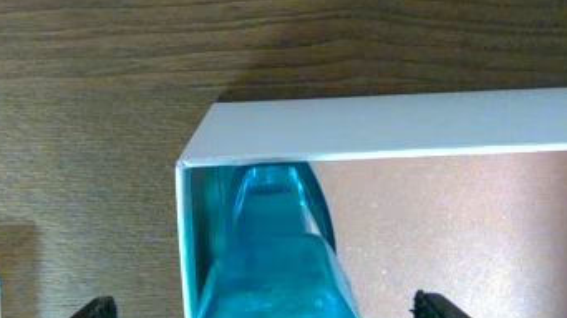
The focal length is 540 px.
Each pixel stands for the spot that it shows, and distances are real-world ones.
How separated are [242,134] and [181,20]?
0.251 ft

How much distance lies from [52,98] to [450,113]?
0.15m

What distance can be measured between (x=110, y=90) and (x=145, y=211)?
0.05 metres

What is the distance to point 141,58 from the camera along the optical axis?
0.20 meters

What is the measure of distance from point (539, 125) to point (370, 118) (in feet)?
0.15

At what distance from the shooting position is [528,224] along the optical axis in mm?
223

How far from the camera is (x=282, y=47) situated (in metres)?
0.20

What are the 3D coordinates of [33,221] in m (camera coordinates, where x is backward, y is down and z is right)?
(-0.218, 0.025, -0.102)

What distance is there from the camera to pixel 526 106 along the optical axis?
17.3cm

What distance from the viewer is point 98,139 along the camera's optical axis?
21.1 cm

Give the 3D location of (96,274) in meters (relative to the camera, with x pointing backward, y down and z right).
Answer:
(-0.224, 0.048, -0.077)

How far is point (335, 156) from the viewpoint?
11.8cm

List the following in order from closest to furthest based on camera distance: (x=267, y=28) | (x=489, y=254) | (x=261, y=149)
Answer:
1. (x=261, y=149)
2. (x=267, y=28)
3. (x=489, y=254)

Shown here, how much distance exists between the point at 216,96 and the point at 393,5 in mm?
76

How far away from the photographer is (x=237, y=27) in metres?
0.20

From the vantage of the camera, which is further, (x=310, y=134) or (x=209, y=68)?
(x=209, y=68)

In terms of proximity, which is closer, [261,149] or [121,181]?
[261,149]

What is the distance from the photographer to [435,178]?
217 millimetres

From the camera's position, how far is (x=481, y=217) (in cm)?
22.2

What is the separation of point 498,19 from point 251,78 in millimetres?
97

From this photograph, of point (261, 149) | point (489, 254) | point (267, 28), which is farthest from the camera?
point (489, 254)

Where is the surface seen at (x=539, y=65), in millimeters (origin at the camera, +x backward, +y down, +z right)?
(-208, -36, 99)

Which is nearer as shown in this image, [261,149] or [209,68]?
[261,149]
